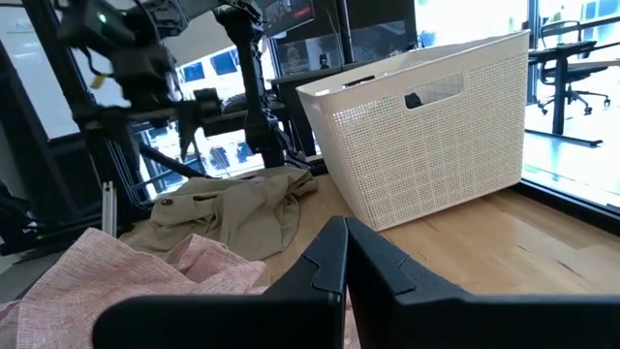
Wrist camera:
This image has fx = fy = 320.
Give me the depth of pixel (239, 38).
66.9 centimetres.
Pixel (595, 63): more than 220 centimetres from the lens or not?
Yes.
How far from the camera would you say pixel (426, 22) is?
349.7 centimetres.
How far is it from pixel (595, 63) over to pixel (105, 214)?
444.0 centimetres.
Is pixel (105, 214) or is pixel (517, 51) the farther one from the camera?
Pixel (105, 214).
Compute the depth of pixel (109, 203) in camera coordinates.
69.9 centimetres.
does the camera sit more than 36 centimetres from pixel (234, 125)
Yes.
